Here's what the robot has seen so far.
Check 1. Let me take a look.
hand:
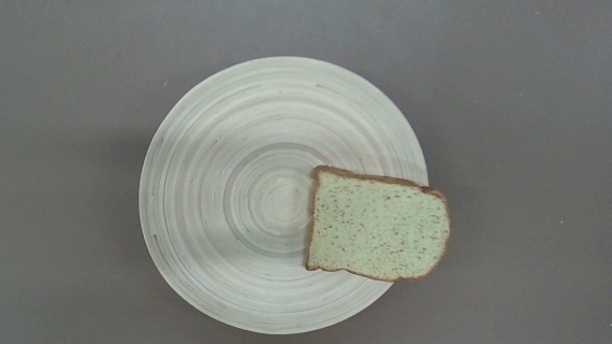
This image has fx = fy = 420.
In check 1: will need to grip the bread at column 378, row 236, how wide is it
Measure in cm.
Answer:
About 14.1 cm
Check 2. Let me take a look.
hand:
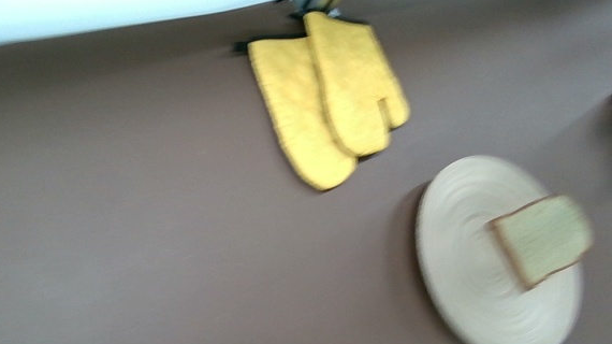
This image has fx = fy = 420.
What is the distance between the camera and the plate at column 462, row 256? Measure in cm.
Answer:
About 59.8 cm
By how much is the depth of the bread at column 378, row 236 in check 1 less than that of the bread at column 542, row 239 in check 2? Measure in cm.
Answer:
18.3 cm
